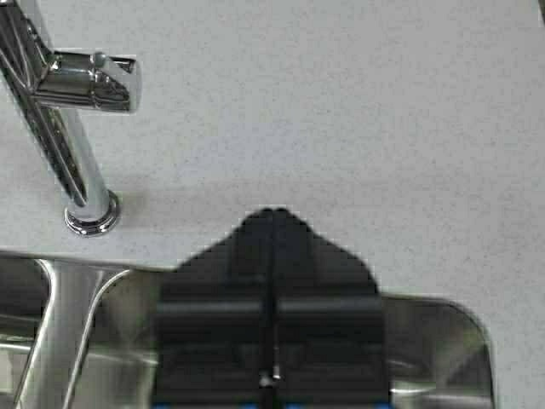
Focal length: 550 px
From the camera's point of view, is the point at (37, 57) or the point at (127, 208) farther away?
[a] the point at (127, 208)
[b] the point at (37, 57)
Answer:
[a] the point at (127, 208)
How far into the scene is the point at (477, 333), counting from the camera?
[a] 1228 mm
[b] 488 mm
[c] 1947 mm
[d] 775 mm
Answer:
[b] 488 mm
How far does the camera sit from the point at (419, 72)?
[a] 186 mm
[b] 1218 mm
[c] 349 mm
[d] 651 mm
Answer:
[d] 651 mm
Report the depth value at the point at (527, 91).
[a] 1372 mm
[b] 647 mm
[c] 305 mm
Answer:
[b] 647 mm
Find the depth of the point at (438, 148).
[a] 316 mm
[b] 591 mm
Answer:
[b] 591 mm
How far would I have to move to get from the point at (477, 333) to the point at (419, 72) in a straight line?
[a] 316 mm
[b] 147 mm
[c] 215 mm
[d] 100 mm
Answer:
[a] 316 mm
Find the real distance, not the image one, between the point at (438, 148) and the point at (527, 91).
[a] 47 mm
[b] 102 mm
[c] 151 mm
[d] 69 mm
Answer:
[c] 151 mm
What's the distance between the point at (37, 57) and the point at (198, 114)?
[a] 837 mm
[b] 379 mm
[c] 563 mm
[d] 255 mm
Answer:
[d] 255 mm
